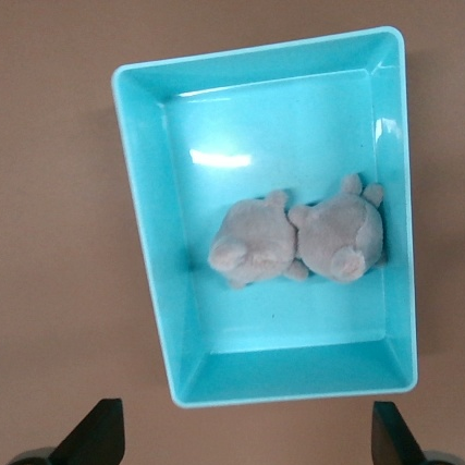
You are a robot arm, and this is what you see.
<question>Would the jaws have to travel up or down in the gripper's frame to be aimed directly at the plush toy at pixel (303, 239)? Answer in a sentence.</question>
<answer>For pointing at the plush toy at pixel (303, 239), the required vertical shift in the gripper's frame is up.</answer>
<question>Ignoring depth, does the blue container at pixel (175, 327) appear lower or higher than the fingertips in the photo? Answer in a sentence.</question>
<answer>In the photo, the blue container at pixel (175, 327) appears higher than the fingertips.</answer>
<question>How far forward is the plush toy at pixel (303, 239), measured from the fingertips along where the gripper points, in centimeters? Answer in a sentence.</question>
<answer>In the pointing direction, the distance still to close between the jaws and the plush toy at pixel (303, 239) is 27 cm.</answer>
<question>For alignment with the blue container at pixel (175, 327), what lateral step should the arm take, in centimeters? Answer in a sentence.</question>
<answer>The off-center distance of the blue container at pixel (175, 327) from the gripper centerline is 9 cm left.</answer>
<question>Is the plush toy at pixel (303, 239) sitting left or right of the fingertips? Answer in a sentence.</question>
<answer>The plush toy at pixel (303, 239) is positioned to the gripper's right.</answer>
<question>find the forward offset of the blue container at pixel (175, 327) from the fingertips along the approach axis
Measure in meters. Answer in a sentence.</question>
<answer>The along-axis distance from the fingertips to the blue container at pixel (175, 327) works out to 0.27 m.</answer>
